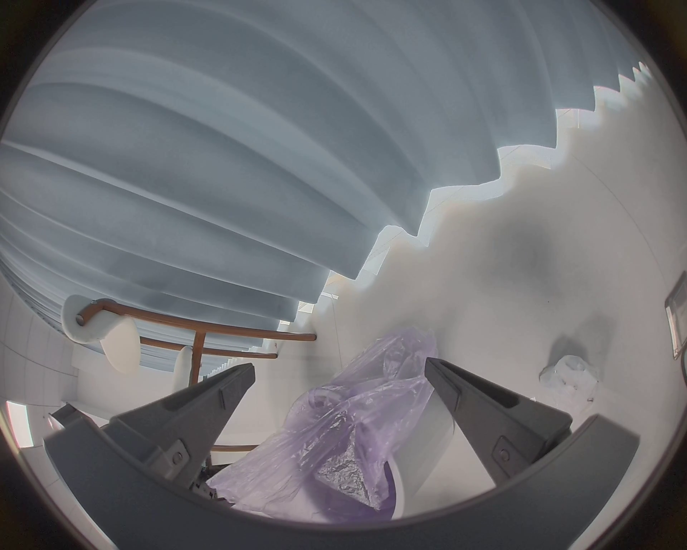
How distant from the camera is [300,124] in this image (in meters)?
0.200

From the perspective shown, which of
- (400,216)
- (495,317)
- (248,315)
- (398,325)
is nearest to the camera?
(495,317)

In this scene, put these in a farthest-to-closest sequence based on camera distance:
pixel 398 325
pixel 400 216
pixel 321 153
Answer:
pixel 398 325 > pixel 400 216 > pixel 321 153

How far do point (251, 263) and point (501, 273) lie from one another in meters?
0.578

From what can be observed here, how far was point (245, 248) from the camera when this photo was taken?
1.471 ft

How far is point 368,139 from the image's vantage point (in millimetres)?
260

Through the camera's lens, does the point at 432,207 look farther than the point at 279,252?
No

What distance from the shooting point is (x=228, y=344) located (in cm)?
81.2

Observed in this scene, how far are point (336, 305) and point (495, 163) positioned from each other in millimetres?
569

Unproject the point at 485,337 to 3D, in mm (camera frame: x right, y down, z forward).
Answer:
(265, 114, 284)

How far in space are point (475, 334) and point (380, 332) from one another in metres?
0.228

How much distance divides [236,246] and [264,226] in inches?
5.94

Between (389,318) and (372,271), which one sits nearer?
(389,318)

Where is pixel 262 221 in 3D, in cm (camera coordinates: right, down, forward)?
(-15.7, -10.5, 34.0)

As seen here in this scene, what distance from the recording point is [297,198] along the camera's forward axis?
1.180ft

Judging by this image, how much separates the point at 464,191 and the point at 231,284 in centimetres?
71.8

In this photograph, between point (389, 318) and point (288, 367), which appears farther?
point (288, 367)

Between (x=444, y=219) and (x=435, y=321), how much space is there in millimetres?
238

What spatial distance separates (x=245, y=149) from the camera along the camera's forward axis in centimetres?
27.3

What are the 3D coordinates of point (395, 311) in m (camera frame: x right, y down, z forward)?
(0.130, 0.089, 0.444)

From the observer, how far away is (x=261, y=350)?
3.134 ft

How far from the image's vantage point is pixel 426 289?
1.310ft

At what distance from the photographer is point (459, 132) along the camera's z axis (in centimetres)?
23.2
